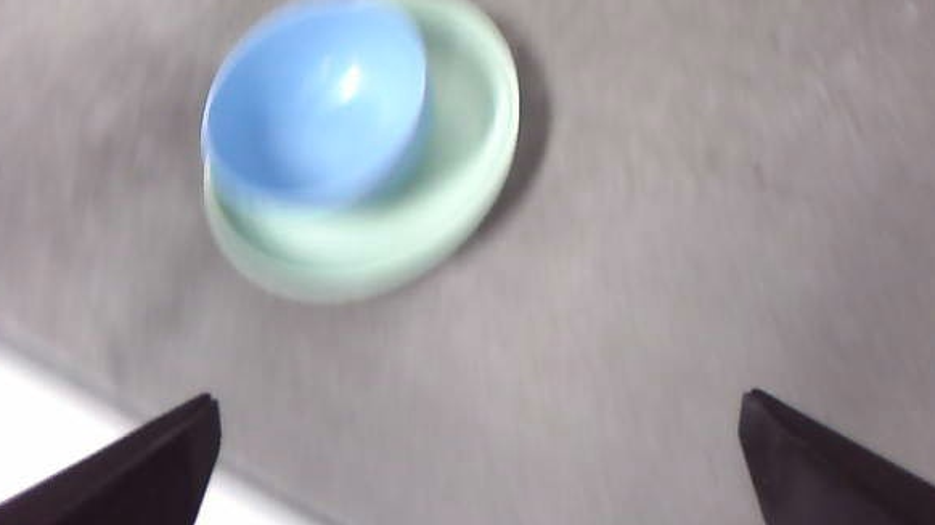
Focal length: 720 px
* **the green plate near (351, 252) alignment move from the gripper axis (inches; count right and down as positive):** -3, 3
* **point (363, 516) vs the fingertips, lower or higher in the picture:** lower
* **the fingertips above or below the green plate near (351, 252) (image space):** below
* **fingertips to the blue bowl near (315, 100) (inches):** 14
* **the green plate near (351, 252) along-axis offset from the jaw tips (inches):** 11
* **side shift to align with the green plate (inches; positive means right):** -3
